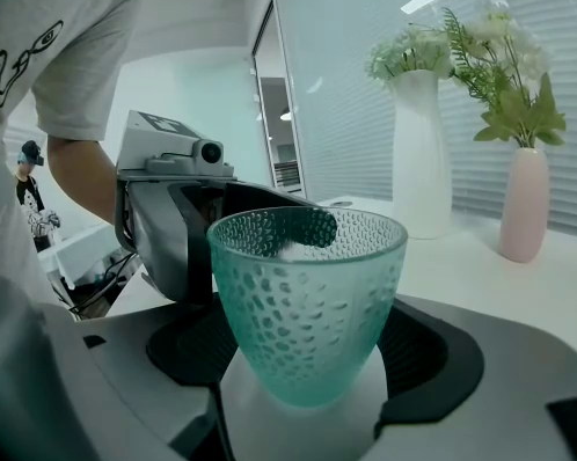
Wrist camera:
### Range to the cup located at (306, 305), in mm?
48 mm

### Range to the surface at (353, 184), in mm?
691 mm

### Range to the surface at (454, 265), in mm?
145 mm

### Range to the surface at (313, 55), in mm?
613 mm

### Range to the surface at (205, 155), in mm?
140 mm

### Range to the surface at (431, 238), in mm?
205 mm

